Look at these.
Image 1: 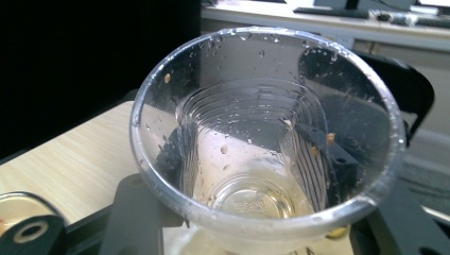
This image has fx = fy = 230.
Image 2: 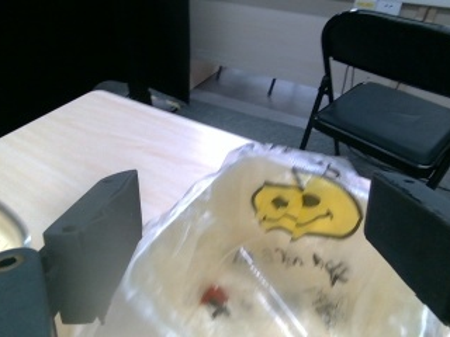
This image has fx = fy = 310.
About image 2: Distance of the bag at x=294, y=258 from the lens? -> 0.31 meters.
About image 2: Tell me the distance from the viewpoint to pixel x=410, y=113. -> 1.04 meters.
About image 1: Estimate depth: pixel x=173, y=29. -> 1.25 meters.
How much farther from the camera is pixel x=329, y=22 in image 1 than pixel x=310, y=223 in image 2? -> 1.02 meters.
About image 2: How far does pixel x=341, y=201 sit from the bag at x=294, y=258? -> 0.09 meters.
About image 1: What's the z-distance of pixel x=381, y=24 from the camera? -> 1.24 meters.
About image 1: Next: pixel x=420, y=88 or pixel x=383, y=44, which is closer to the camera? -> Pixel x=420, y=88.
